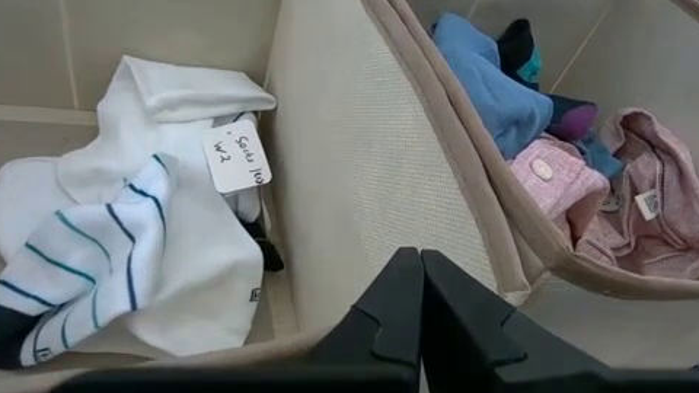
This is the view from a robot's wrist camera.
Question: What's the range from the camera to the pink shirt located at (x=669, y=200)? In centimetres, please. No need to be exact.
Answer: 35

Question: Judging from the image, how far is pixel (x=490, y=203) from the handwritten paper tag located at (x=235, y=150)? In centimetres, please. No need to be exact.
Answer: 22

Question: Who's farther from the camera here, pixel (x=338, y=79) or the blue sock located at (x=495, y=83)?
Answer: blue sock located at (x=495, y=83)

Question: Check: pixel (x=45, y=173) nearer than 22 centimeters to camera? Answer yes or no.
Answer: no

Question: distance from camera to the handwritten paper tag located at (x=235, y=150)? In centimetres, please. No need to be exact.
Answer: 32

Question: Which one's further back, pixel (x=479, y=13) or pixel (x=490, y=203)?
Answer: pixel (x=479, y=13)

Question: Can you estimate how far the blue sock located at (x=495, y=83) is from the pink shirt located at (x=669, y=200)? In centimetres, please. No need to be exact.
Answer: 17

